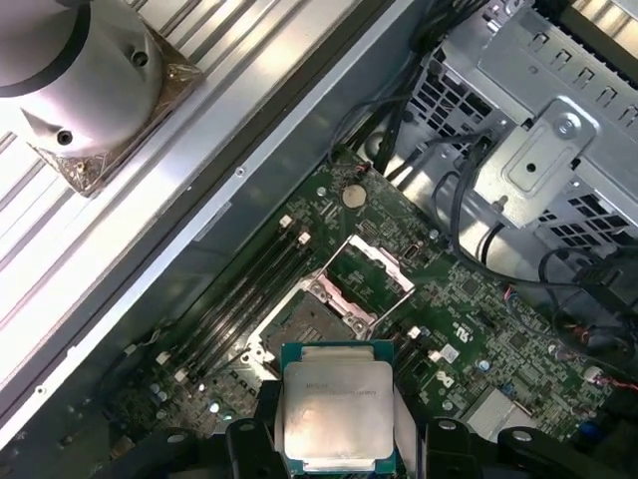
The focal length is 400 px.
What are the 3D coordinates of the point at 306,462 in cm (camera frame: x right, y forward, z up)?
(-0.4, 15.3, -8.5)

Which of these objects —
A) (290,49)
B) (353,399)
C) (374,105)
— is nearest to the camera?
(353,399)

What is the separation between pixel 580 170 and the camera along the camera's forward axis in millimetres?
255

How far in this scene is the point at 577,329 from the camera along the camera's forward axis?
316 millimetres

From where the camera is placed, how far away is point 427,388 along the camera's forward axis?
32.3 centimetres

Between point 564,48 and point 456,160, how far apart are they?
0.113 meters

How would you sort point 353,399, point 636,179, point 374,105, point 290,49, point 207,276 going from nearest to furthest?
point 353,399
point 636,179
point 207,276
point 374,105
point 290,49

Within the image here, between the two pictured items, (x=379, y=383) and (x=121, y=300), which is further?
(x=121, y=300)

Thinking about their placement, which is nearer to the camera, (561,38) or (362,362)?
(362,362)

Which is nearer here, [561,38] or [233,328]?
[561,38]

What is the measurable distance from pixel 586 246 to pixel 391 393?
0.834 feet

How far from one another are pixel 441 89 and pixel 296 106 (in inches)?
5.91

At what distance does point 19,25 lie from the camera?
0.235m

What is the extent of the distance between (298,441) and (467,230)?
0.254 m

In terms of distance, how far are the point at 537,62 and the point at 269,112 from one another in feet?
0.626

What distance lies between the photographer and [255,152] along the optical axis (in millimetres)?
189

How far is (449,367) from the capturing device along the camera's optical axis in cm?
32.4

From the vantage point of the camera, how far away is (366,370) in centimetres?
15.5

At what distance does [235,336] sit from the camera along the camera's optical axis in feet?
1.075

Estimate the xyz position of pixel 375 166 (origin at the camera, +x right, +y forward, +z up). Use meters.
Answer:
(0.051, 0.347, 0.068)

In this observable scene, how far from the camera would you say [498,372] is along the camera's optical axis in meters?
0.323

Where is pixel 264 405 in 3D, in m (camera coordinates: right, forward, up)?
(-0.018, 0.133, -0.055)

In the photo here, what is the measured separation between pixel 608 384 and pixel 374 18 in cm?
33.3
